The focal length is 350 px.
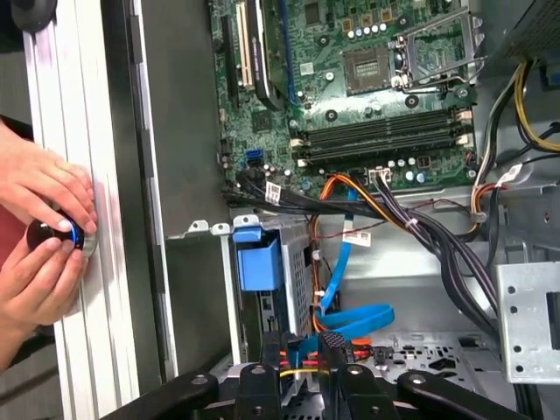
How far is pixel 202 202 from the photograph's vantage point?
0.32 meters

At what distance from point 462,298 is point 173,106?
0.833ft

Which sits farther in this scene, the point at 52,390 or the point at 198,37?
the point at 52,390

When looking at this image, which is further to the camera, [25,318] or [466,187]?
[25,318]

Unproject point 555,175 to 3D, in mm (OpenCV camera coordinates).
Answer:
(236, -33, 292)

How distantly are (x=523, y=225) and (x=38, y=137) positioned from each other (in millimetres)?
570

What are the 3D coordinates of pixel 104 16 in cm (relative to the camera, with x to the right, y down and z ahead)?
(-11.5, -13.1, 22.7)

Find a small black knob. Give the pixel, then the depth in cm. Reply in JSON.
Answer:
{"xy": [52, 234], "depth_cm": 40.7}

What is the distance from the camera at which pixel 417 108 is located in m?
0.32

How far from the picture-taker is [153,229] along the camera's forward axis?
0.23 metres

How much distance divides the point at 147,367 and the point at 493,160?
317 millimetres

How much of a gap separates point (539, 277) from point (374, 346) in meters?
0.20

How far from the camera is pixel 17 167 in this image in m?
0.42

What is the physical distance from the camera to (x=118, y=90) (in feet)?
0.74

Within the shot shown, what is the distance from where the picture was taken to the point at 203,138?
331 mm

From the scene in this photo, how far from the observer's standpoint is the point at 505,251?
0.26 meters

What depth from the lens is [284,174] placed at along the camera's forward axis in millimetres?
357

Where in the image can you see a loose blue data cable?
(359,319)

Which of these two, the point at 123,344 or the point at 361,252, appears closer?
the point at 361,252
